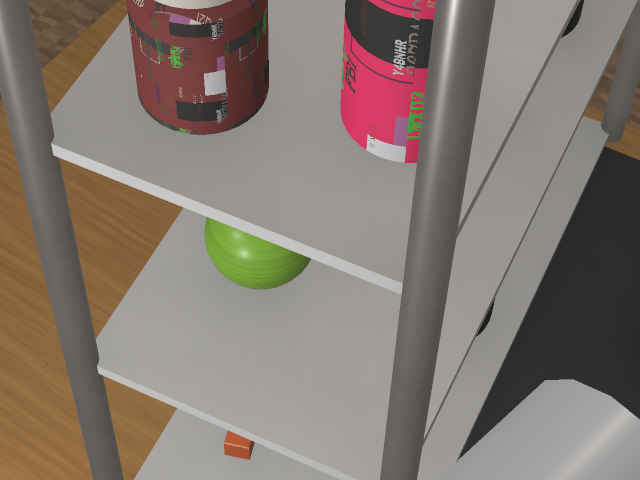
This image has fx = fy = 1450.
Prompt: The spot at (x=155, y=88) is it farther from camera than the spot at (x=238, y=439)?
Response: no

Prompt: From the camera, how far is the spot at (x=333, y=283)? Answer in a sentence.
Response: The spot at (x=333, y=283) sits about 90.7 centimeters away.

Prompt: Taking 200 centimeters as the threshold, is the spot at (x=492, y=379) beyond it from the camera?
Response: no

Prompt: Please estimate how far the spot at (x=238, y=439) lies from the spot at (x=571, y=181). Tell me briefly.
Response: Estimated: 37.5 centimeters.

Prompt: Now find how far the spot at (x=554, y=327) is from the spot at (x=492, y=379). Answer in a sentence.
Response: They're about 7.6 centimeters apart.

